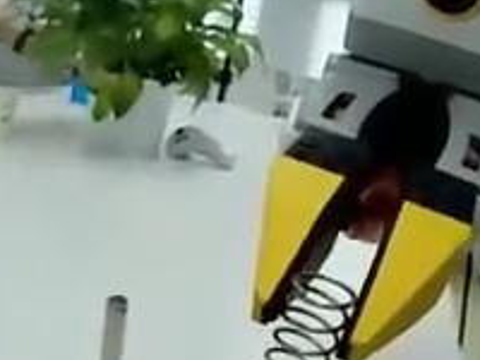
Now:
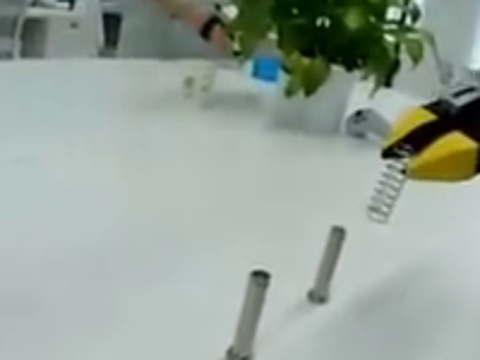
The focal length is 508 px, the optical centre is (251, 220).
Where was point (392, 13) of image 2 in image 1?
[213, 18]
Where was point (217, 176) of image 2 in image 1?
[1, 225]
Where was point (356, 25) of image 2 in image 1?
[169, 33]
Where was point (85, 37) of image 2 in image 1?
out of view
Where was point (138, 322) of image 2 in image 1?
out of view
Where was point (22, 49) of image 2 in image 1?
out of view
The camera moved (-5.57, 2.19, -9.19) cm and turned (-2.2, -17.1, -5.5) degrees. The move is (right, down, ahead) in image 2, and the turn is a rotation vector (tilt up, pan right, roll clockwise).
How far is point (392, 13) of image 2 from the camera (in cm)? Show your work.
Same point in image 1: (213, 18)
Lens distortion: too large to triangulate
Estimated depth ≈ 82.5 cm
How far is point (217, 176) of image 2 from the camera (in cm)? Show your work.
Same point in image 1: (1, 225)
Lens distortion: too large to triangulate
Estimated depth ≈ 57.4 cm
